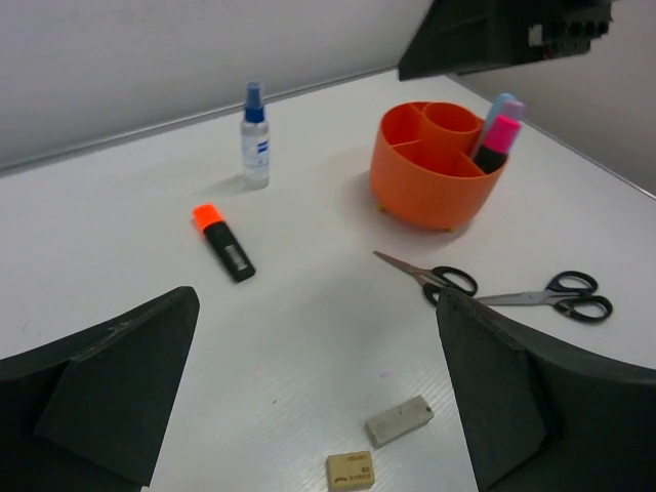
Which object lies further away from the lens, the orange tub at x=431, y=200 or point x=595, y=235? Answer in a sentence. In this photo, of the orange tub at x=431, y=200 and point x=595, y=235, the more distant one is point x=595, y=235.
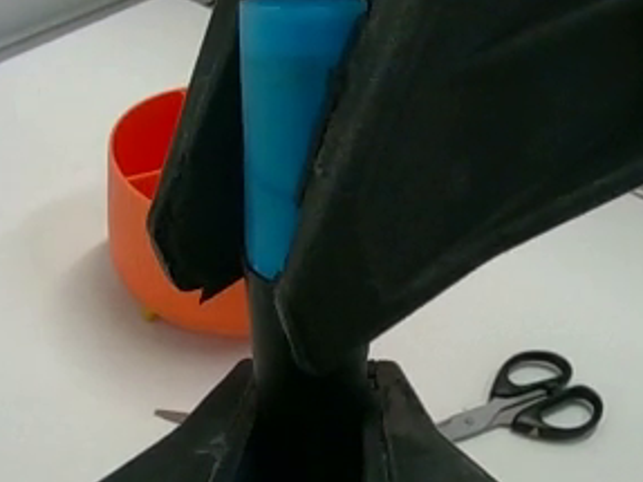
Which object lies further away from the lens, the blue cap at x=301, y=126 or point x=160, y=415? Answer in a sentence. In this photo, of the blue cap at x=301, y=126 and point x=160, y=415, the more distant one is point x=160, y=415.
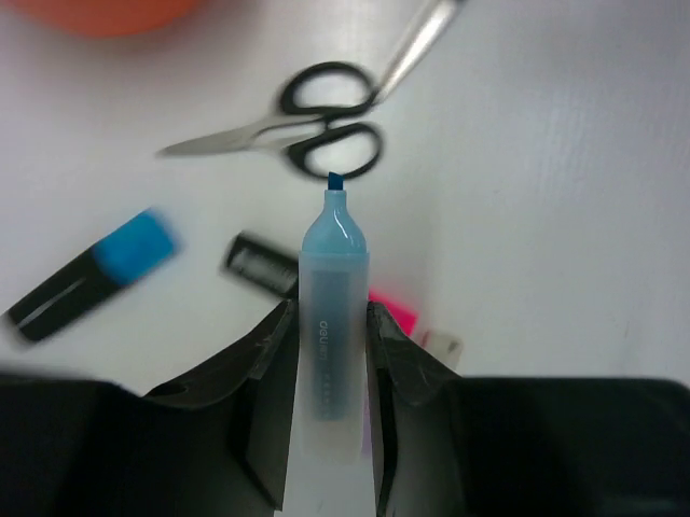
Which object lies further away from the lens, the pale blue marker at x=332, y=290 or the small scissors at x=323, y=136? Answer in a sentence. In this photo, of the pale blue marker at x=332, y=290 and the small scissors at x=323, y=136, the more distant one is the small scissors.
